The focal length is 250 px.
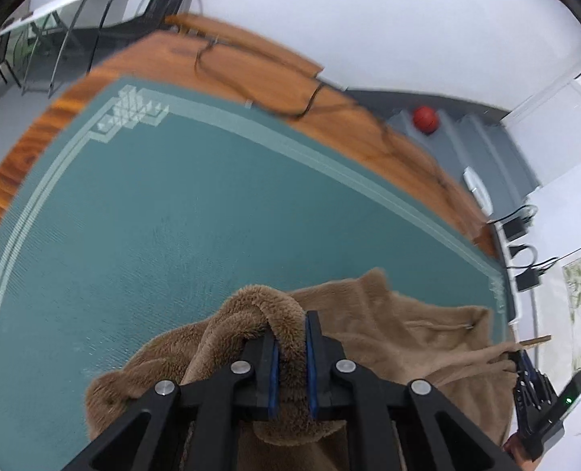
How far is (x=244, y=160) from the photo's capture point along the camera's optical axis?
0.227 meters

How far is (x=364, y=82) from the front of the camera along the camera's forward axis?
1430 mm

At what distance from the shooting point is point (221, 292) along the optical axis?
0.555 feet

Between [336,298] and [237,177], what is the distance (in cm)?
13.5

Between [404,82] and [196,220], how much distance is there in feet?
5.908

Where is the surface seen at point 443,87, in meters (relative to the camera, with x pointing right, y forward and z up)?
(1.067, 1.280, 1.077)

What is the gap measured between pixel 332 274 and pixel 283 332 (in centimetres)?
11.5

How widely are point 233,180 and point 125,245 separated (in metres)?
0.107

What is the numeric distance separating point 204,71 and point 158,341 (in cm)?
32.5

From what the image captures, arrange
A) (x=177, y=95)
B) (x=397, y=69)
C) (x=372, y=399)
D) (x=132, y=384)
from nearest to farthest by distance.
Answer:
1. (x=372, y=399)
2. (x=132, y=384)
3. (x=177, y=95)
4. (x=397, y=69)

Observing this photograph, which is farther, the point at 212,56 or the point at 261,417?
the point at 212,56

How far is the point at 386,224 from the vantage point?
0.902 ft

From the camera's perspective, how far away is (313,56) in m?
1.313

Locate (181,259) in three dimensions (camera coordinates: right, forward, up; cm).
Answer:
(-7.8, 16.6, -1.6)

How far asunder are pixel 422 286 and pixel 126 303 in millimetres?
296

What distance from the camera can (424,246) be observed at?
293 mm

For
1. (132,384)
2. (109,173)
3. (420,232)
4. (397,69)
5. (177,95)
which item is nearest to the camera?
(132,384)

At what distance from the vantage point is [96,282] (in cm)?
13.2

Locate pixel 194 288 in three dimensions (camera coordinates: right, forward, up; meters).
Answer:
(-0.068, 0.162, -0.036)

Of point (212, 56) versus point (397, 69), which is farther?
point (397, 69)

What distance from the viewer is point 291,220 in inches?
8.69

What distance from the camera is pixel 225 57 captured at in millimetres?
303

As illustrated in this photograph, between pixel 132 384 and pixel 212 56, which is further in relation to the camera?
pixel 212 56
